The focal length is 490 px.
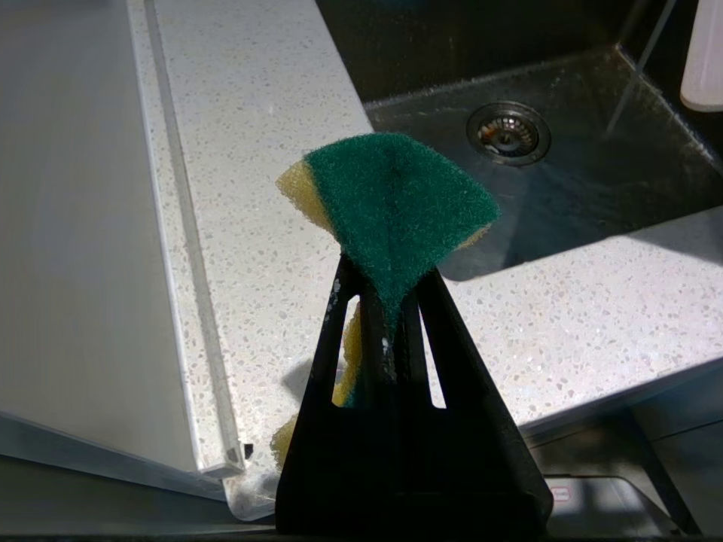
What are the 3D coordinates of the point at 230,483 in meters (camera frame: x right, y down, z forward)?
(-0.077, 0.124, 0.277)

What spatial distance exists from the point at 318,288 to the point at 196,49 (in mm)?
280

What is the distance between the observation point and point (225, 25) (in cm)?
46.7

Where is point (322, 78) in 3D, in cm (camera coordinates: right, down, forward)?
(-3.5, -17.1, 43.4)

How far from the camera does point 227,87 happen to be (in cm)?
42.8

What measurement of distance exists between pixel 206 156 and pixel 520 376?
286mm

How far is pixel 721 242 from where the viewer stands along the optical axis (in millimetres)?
347

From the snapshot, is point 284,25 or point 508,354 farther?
point 284,25

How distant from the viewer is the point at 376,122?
711 mm

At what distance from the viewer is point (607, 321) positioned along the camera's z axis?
31.7 cm

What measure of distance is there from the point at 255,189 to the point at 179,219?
0.061m

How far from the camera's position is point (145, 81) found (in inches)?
16.37

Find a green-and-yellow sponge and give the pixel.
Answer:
(392,196)

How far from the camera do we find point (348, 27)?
24.20 inches

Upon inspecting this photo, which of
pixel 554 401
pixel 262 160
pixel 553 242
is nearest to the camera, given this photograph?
pixel 554 401

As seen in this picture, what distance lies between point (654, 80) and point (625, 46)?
2.90 inches

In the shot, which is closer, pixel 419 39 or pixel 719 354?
pixel 719 354

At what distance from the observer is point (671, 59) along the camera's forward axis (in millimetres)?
714
